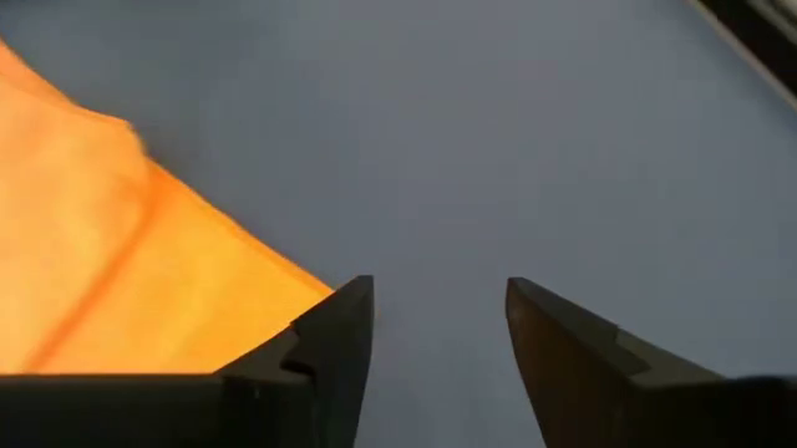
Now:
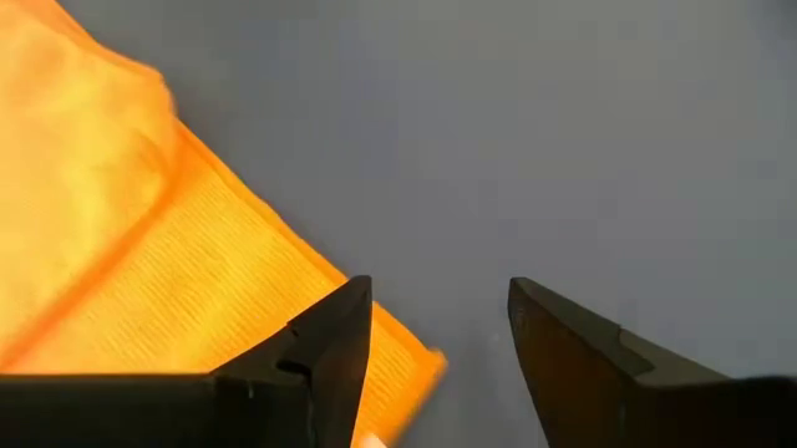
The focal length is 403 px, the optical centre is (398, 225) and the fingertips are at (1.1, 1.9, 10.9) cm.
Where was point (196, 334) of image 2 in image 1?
[180, 330]
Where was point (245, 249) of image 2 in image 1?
[217, 257]
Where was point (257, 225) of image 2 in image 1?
[225, 237]
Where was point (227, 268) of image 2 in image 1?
[203, 277]
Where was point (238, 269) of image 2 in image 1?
[212, 274]
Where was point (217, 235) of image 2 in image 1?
[192, 249]
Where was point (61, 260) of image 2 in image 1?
[65, 282]
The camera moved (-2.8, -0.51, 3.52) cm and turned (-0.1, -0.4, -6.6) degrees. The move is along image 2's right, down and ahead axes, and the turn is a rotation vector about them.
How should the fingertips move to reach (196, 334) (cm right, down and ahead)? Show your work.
Same point in image 1: (180, 330)
Lens distortion: small
Without the rotation = (180, 330) rotated by (0.1, 0.4, 6.6) degrees = (173, 303)
Disparity in y = 303 - 334 = -31 px
Pixels from centre = 303 - 225 = 78 px
Depth = (focal length * move down - pixels from centre * move ahead) / disparity = (403 * (-0.51) - 78 * 3.52) / (-31) = (-205.53 - 274.56) / (-31) = -480.09 / (-31) = 15.5 cm
Right of the camera = (x - centre x) * depth / focal length = (196 - 398) * 15.5 / 403 = -7.8 cm
Down from the camera = (y - centre y) * depth / focal length = (334 - 225) * 15.5 / 403 = 4.2 cm
From the fingertips = (right, down, depth) - fingertips = (-7.8, 4.2, 15.5) - (1.1, 1.9, 10.9) = (-8.9, 2.3, 4.6) cm
If I closed now, would that point be between the fingertips? no
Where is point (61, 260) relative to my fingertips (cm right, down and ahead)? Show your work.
Same point in image 1: (65, 282)
Lens distortion: small
Without the rotation = (65, 282) rotated by (0.1, 0.4, 6.6) degrees = (65, 243)
Disparity in y = 243 - 260 = -17 px
Pixels from centre = 243 - 225 = 18 px
Depth = (focal length * move down - pixels from centre * move ahead) / disparity = (403 * (-0.51) - 18 * 3.52) / (-17) = (-205.53 - 63.36) / (-17) = -268.89 / (-17) = 15.8 cm
Right of the camera ≈ -13.4 cm
Down from the camera ≈ 1.4 cm
From the fingertips = (right, down, depth) - fingertips = (-13.4, 1.4, 15.8) - (1.1, 1.9, 10.9) = (-14.5, -0.5, 4.9) cm
If I closed now, would that point be between the fingertips? no
